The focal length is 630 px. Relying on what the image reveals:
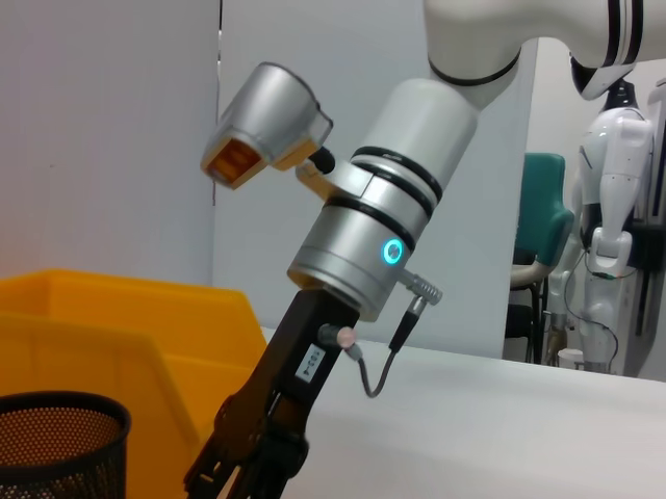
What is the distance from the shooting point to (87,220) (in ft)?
1.99

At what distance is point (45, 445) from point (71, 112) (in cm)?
33.4

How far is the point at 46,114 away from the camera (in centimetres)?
53.5

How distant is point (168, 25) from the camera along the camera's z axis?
0.70 metres

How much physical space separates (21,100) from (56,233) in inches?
4.69

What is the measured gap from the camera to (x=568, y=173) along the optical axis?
87.07 inches

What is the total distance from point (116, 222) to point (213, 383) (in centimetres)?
23.2

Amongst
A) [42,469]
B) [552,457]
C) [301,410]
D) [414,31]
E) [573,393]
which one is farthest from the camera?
[414,31]

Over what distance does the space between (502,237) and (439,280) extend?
92 mm

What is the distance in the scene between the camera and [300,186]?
0.82 m

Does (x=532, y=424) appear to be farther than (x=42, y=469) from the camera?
Yes

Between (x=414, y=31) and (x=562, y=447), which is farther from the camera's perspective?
(x=414, y=31)

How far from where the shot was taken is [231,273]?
2.842 feet

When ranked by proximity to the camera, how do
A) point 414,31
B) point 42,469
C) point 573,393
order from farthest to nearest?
1. point 414,31
2. point 573,393
3. point 42,469

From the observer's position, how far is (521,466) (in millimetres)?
505

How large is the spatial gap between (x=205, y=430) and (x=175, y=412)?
23 millimetres

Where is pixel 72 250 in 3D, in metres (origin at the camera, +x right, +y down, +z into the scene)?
(-0.233, -0.002, 0.588)

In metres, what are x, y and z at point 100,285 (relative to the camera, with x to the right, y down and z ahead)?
(-0.188, 0.028, 0.531)

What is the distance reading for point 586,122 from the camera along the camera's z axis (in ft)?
7.15

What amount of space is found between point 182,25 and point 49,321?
0.45 metres

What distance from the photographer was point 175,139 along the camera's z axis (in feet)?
2.45

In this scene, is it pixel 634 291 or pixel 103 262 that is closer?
pixel 103 262

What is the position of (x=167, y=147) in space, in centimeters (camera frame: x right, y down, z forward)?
(-18.2, -12.1, 72.9)
